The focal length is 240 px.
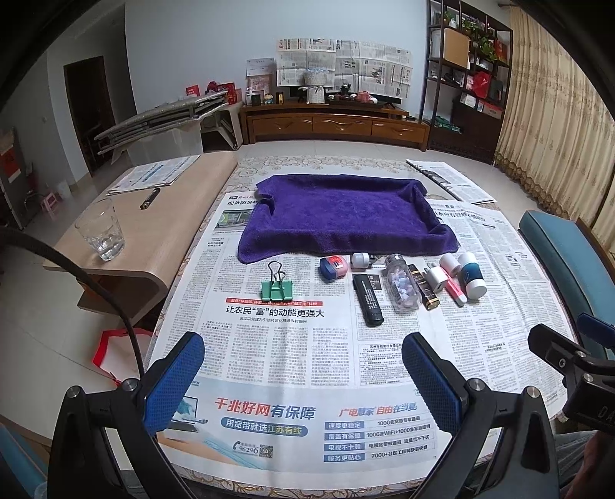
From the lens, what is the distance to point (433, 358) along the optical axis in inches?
3.21

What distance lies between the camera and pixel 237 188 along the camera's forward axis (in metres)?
0.548

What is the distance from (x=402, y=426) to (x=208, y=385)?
226 mm

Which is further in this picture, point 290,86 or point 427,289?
point 290,86

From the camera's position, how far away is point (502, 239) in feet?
1.358

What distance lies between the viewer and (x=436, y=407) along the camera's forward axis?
0.226 ft

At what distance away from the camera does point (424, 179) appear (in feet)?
1.946

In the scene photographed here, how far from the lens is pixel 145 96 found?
1.801m

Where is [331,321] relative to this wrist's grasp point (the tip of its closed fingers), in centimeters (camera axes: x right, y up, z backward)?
(3.5, -3.6, -16.7)

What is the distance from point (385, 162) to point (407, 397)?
0.662 meters

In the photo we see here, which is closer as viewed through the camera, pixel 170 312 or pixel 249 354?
pixel 249 354

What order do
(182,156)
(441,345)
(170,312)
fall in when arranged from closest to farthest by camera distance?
(441,345) < (170,312) < (182,156)

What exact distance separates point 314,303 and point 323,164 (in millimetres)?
474

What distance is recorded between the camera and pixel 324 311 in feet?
1.012

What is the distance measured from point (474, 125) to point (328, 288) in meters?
2.857

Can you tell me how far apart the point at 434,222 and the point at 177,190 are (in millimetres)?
551

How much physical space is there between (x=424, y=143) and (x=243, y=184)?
220.9 cm

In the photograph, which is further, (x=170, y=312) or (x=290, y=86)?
(x=290, y=86)

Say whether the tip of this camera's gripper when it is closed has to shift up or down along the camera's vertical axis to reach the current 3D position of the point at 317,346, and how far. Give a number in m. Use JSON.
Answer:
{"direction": "down", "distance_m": 0.061}

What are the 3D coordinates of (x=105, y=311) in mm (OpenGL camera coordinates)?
(-488, -110, -424)

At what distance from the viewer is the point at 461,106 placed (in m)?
1.732

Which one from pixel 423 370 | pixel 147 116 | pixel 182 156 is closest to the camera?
pixel 423 370

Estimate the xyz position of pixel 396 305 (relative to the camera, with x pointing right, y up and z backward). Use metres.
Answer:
(0.130, -0.054, -0.311)

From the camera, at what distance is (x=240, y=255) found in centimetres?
37.3

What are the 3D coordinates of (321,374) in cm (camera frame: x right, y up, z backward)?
(2.0, -12.3, -25.0)

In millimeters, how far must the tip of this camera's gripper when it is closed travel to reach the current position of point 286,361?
152

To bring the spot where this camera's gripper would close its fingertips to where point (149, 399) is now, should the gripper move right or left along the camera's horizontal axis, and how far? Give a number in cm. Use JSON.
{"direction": "left", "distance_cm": 5.1}
